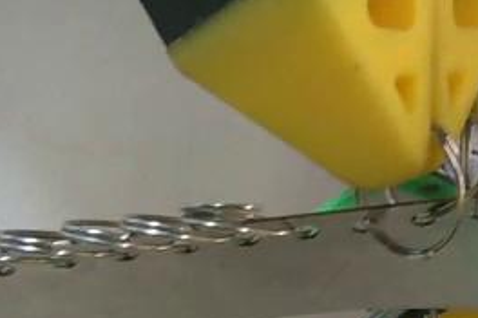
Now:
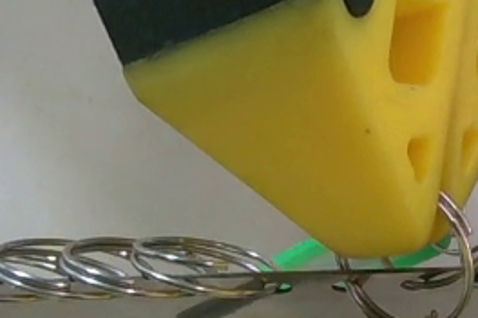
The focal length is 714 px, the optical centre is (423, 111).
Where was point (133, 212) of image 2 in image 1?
hidden
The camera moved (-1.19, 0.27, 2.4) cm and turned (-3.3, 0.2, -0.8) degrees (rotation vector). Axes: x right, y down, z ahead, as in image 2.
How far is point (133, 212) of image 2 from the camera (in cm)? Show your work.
In image 1: hidden, so can't triangulate
Estimated depth ~ 25.6 cm
